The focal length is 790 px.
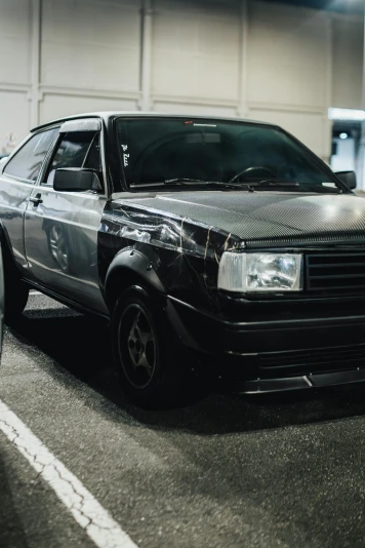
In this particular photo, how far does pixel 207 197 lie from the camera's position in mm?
4328

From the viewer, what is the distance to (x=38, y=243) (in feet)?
18.0

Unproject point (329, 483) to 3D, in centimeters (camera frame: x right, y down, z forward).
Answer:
(60, 86, 331)

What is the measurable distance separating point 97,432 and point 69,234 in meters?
1.57

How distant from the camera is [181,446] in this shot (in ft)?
11.9

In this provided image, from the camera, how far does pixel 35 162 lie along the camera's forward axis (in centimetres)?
595

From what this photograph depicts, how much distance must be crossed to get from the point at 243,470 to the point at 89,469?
0.65 m

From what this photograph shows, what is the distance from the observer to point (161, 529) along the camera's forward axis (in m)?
2.84

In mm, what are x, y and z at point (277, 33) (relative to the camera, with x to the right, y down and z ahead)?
(4522, -11443, 37026)

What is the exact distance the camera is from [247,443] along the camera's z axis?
12.1 ft

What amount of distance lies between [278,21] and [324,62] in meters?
3.18

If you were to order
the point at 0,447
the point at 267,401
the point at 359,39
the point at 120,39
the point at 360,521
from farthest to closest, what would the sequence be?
the point at 359,39
the point at 120,39
the point at 267,401
the point at 0,447
the point at 360,521

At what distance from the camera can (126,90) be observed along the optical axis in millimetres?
32991

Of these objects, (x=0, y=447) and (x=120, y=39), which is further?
(x=120, y=39)

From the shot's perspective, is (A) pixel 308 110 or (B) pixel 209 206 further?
(A) pixel 308 110

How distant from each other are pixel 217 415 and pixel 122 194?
1372 millimetres

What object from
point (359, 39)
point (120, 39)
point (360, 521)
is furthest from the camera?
point (359, 39)

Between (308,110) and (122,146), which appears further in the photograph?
(308,110)

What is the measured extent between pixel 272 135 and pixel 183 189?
45.7 inches

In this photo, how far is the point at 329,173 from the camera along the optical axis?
5393 millimetres

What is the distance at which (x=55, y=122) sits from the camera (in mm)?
5904

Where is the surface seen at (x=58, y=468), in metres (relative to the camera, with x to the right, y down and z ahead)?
(-0.52, 0.81, 3.36)

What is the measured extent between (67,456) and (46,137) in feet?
10.1
